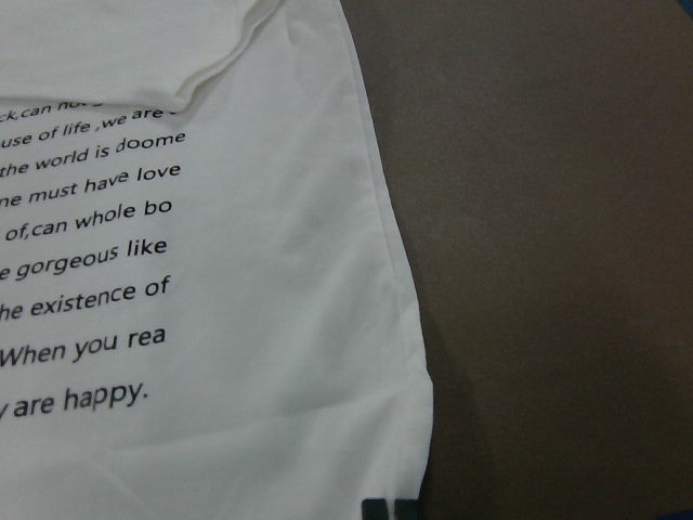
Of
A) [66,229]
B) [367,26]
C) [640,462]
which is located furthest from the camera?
[367,26]

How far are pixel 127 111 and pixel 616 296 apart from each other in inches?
10.47

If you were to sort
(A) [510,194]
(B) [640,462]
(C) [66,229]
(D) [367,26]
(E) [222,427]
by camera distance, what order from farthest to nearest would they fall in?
(D) [367,26], (C) [66,229], (A) [510,194], (E) [222,427], (B) [640,462]

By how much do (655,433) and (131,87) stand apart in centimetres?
30.2

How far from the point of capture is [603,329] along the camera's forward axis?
7.32 inches

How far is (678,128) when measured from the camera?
224 millimetres

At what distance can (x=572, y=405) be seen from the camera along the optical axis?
0.573 feet

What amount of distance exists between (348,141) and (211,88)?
0.094m

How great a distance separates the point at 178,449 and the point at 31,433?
6.3 cm

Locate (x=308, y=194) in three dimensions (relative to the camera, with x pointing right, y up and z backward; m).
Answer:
(-0.019, 0.030, -0.234)

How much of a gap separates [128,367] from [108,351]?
0.013 m

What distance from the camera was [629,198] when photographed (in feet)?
0.691

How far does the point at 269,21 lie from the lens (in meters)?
0.301

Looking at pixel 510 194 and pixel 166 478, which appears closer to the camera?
pixel 166 478

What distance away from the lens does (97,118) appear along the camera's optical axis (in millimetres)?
287

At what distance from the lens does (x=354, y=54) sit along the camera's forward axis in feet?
0.873

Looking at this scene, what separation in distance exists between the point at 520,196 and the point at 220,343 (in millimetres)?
142

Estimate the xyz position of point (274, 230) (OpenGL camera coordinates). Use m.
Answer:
(-0.033, 0.013, -0.227)

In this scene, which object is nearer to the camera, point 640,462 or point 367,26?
point 640,462

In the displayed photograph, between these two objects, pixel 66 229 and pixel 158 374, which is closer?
pixel 158 374

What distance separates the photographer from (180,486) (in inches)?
7.07

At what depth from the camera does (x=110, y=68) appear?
0.988ft

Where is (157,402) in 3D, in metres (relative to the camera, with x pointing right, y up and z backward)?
(-0.075, -0.057, -0.197)
